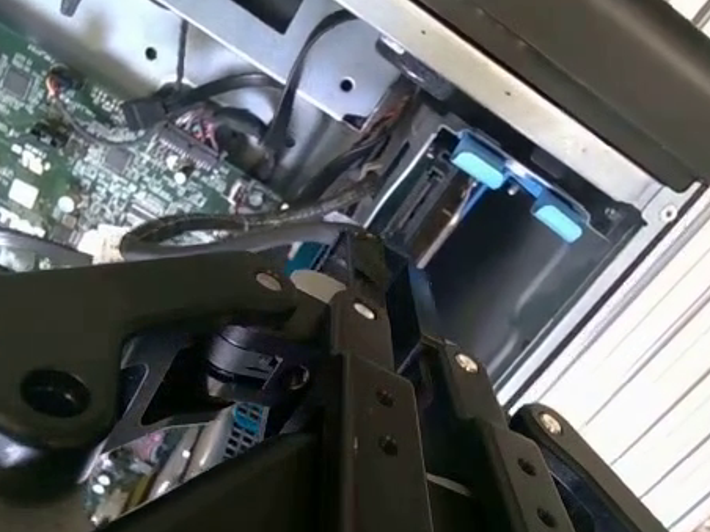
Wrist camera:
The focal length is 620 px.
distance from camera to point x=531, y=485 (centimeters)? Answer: about 8.6 cm
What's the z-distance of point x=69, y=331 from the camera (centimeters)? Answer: about 7.6 cm
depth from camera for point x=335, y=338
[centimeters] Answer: about 10.3 cm
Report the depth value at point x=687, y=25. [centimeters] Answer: about 17.0 cm
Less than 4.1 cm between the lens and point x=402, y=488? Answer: no
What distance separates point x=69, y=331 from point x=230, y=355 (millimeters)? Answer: about 31 mm
